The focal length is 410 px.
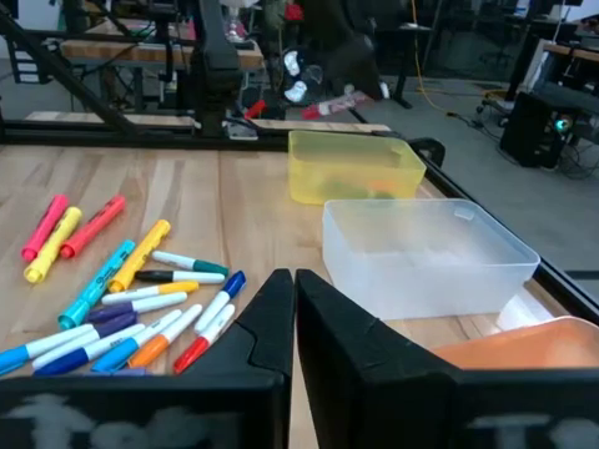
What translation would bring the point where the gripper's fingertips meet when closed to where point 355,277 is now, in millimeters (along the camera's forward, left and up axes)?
(270, -50, -31)

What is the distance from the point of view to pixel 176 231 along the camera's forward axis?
0.48 metres

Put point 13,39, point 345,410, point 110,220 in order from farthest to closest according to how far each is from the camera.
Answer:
point 13,39
point 110,220
point 345,410

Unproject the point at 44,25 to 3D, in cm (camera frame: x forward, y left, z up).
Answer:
(172.7, 116.3, 90.9)

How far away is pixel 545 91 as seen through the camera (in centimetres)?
339.7

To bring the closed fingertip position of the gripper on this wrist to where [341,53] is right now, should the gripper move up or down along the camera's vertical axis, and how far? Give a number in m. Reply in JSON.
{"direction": "up", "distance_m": 0.208}

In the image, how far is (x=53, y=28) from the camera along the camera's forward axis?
1.74 meters

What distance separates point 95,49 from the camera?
144.8 centimetres

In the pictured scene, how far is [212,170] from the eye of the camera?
0.64 metres

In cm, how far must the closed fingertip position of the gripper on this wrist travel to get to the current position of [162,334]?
25.6

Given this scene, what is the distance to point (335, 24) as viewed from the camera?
0.47 meters

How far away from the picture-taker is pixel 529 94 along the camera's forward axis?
3.31m

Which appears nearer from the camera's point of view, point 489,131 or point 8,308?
point 8,308

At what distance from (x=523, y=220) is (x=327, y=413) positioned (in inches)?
111.29

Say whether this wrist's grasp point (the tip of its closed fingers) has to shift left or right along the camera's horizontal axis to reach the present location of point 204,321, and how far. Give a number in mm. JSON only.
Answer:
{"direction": "left", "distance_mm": 84}

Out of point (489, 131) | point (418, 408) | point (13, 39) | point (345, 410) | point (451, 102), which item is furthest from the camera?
point (451, 102)

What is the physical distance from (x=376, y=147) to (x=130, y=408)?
0.67 metres

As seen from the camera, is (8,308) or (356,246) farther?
(356,246)

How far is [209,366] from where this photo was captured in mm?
59

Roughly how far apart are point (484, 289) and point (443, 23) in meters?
5.09

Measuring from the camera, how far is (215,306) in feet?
1.21

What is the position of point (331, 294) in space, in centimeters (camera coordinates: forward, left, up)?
(8.9, -0.7, -1.5)

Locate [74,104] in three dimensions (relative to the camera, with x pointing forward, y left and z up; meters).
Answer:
(1.634, 0.958, 0.513)

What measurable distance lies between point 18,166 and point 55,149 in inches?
3.15

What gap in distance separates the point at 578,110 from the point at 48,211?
3653mm

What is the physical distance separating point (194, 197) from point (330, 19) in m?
0.28

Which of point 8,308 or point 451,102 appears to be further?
point 451,102
